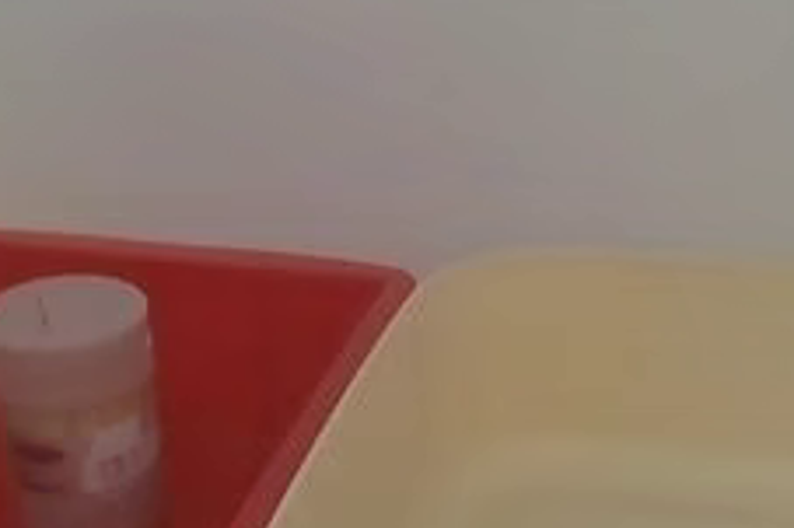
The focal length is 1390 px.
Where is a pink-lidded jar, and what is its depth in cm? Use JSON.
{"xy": [68, 358], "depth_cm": 38.7}
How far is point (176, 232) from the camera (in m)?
0.572
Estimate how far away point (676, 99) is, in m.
0.506
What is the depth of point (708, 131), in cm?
50.8
